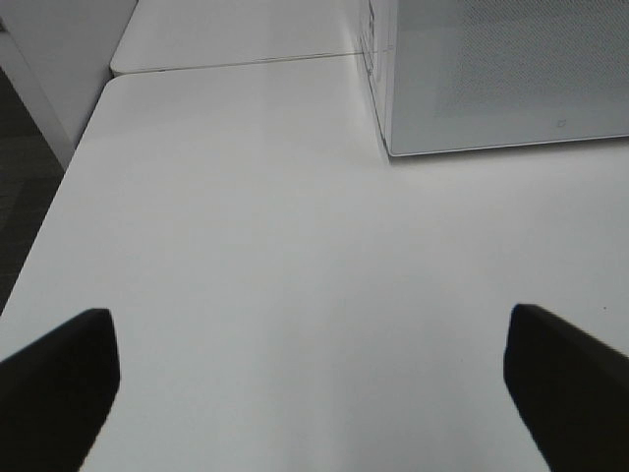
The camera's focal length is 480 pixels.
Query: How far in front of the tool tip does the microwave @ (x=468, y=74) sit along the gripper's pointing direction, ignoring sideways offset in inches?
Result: About 14.2in
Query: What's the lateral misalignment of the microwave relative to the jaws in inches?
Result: Right 5.8in
